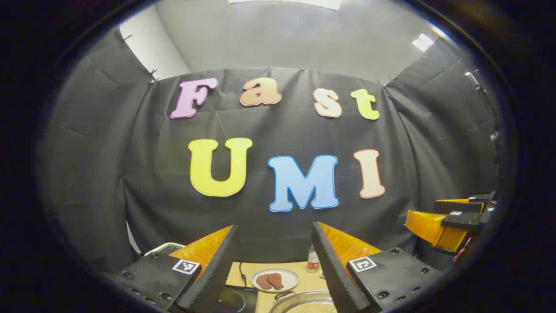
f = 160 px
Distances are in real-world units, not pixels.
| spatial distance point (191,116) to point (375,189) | 117.3 cm |
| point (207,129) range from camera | 76.4 cm |
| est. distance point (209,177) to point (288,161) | 39.9 cm |
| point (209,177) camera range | 70.4 cm |
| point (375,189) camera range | 74.2 cm |
